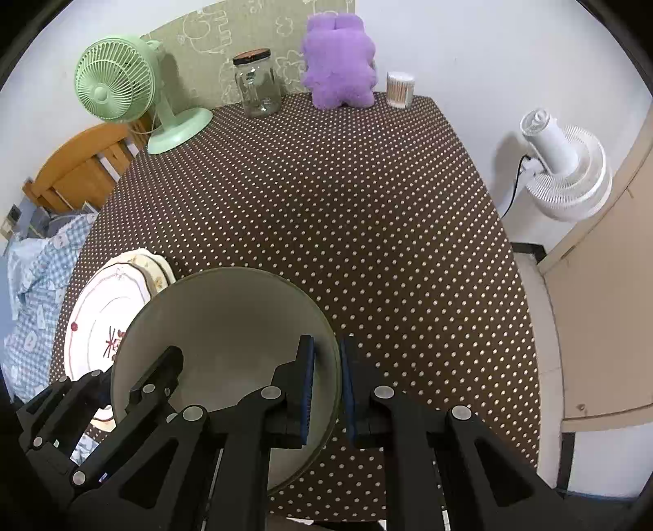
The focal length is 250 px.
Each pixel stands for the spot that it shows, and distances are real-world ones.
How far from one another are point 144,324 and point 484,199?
395 millimetres

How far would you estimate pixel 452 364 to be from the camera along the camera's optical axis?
0.201 metres

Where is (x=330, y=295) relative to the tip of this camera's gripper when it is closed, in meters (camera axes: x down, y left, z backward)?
(-0.021, -0.005, -0.111)

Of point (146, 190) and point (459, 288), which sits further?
point (146, 190)

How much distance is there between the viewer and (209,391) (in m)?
0.139

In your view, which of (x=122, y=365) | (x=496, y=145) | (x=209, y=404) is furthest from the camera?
(x=496, y=145)

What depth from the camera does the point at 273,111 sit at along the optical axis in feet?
1.338

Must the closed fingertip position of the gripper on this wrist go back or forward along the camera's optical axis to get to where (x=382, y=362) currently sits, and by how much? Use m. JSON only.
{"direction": "forward", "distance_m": 0.080}

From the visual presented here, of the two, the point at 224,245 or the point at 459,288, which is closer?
the point at 459,288

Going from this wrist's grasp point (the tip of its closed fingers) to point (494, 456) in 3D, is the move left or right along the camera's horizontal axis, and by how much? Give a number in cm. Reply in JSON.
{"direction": "right", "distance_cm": 4.7}

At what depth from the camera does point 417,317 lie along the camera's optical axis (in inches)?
8.80

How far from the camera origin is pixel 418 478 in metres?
0.043

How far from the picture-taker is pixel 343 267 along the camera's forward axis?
0.252m

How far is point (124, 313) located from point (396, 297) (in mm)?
295

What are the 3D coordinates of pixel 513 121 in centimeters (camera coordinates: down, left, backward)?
(-43.2, -52.1, -44.1)

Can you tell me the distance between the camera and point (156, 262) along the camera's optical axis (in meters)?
0.227

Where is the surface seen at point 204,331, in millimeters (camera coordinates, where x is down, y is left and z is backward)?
(34, 77, -147)

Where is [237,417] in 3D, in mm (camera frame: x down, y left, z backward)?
(42, 26, -64)

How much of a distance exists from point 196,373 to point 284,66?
1.947 ft

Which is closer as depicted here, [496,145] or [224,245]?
[224,245]

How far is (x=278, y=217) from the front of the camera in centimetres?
28.8

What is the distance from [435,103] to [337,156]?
33.0cm

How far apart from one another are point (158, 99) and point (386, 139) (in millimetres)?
468

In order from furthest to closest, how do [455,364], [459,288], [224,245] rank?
[224,245]
[459,288]
[455,364]

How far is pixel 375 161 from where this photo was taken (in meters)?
0.324

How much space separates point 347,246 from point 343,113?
1.016 ft

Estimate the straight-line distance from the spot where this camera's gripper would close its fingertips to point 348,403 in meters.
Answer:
0.052
